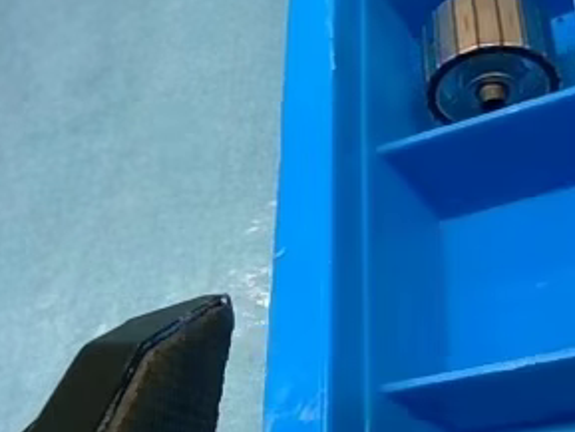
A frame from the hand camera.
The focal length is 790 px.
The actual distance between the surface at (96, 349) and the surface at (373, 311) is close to 83mm.
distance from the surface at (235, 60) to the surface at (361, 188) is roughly 137mm
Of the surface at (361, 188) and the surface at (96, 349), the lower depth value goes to the surface at (96, 349).
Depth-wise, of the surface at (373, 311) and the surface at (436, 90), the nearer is the surface at (373, 311).
